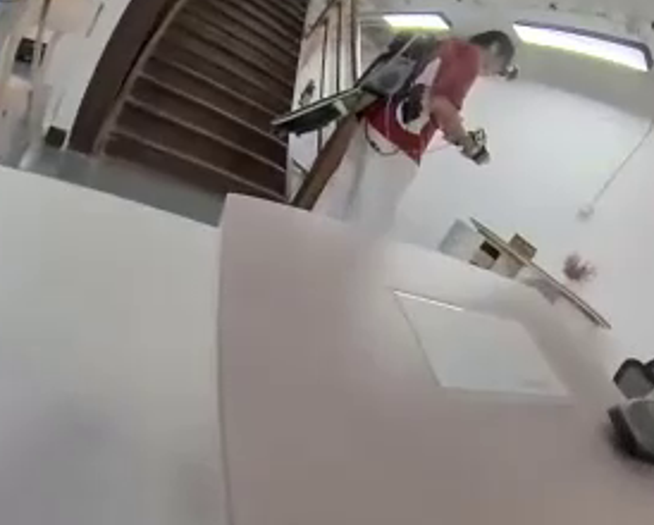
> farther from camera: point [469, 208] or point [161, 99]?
Point [469, 208]
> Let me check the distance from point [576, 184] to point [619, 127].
1.9 feet
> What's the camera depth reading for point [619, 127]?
7.3 feet
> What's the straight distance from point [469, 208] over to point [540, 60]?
5.5 feet
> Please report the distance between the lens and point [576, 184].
7.8 feet
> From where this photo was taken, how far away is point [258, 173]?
9.0 feet
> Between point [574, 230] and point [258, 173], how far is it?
7.5 feet
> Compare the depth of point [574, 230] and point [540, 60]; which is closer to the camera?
Point [574, 230]
